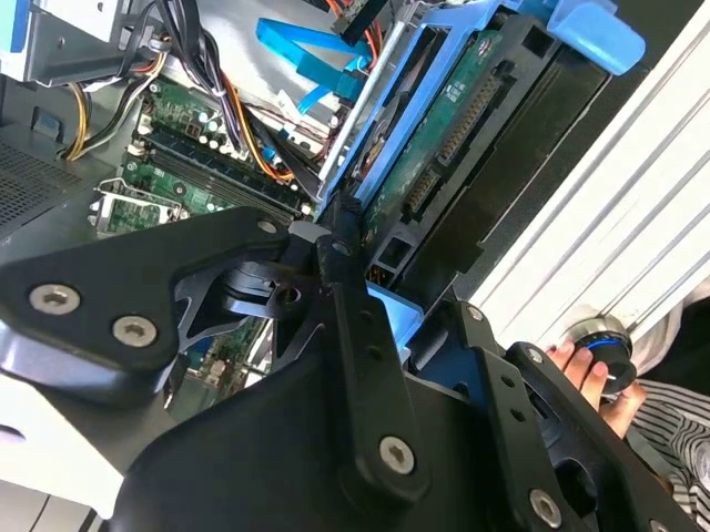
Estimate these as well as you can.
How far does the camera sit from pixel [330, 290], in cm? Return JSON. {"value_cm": 9.8}
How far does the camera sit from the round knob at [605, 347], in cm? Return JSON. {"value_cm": 44.0}
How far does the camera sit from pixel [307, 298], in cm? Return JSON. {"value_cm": 11.3}
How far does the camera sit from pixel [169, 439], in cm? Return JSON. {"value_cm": 6.0}
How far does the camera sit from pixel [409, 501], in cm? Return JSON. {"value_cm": 6.1}
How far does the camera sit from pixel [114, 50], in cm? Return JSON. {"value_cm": 27.4}
